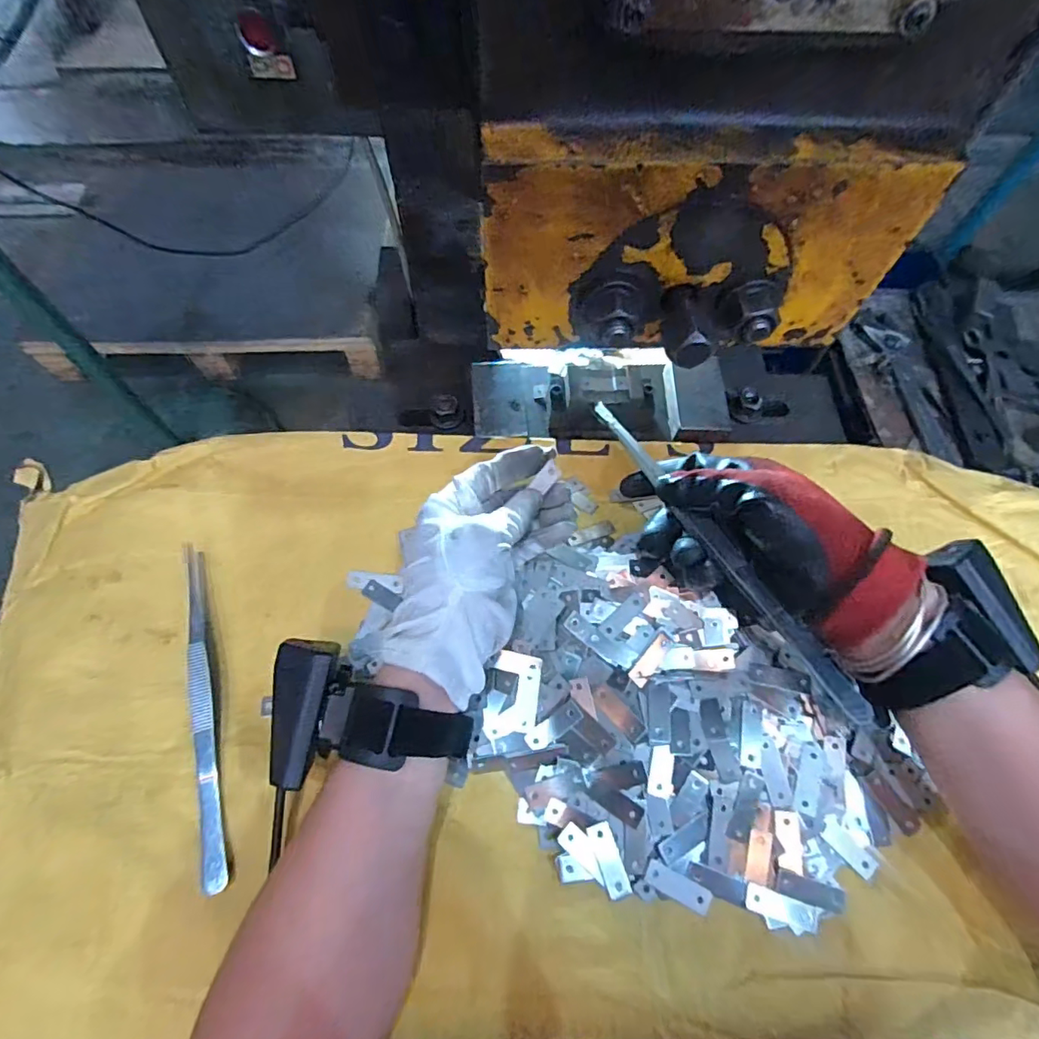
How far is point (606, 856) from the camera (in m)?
0.284
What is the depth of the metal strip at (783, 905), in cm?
28.0
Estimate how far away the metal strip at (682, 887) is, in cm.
28.2
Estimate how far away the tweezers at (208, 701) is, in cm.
30.9
